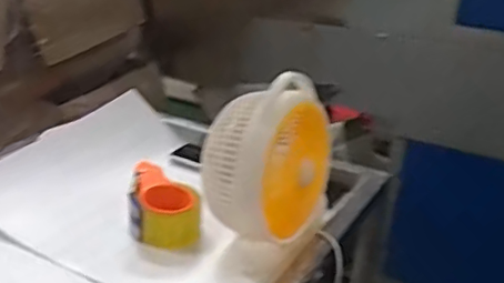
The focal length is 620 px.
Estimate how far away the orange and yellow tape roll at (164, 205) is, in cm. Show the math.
Opposite edges: (157, 165), (158, 248)
Physical size ≈ 12.4 cm
Size in pixels = √((158 − 157)² + (248 − 165)²) = 83 px
Depth = focal length × physical size ÷ size in pixels = 620 × 12.4 ÷ 83 = 92.6 cm
